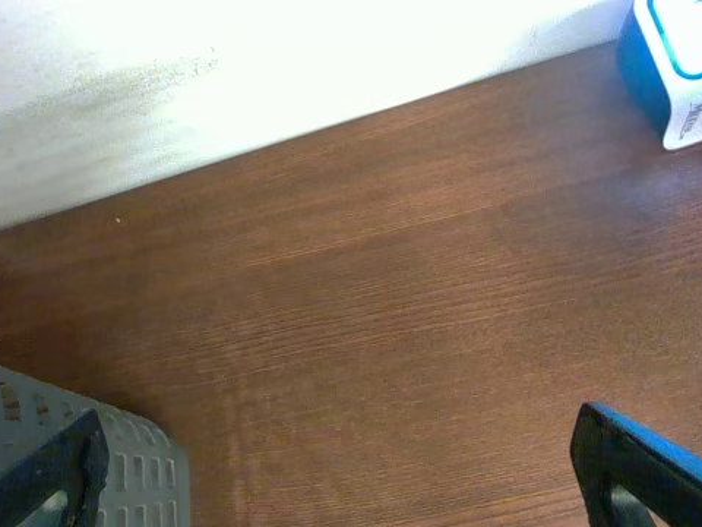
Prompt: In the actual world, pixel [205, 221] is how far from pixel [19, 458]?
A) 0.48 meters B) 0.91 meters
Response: A

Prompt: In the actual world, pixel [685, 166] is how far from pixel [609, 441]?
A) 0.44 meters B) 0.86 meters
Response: A

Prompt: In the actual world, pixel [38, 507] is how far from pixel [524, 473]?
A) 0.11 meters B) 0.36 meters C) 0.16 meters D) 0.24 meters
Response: B

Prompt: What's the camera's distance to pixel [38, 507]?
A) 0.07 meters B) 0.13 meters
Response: A

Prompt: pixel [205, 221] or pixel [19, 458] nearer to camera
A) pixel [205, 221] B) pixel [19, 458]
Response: B

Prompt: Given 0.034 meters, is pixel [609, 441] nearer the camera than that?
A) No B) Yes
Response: A

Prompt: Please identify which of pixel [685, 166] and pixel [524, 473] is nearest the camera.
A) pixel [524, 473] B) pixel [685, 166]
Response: A

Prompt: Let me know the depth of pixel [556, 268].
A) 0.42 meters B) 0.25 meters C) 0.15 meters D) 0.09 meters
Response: A

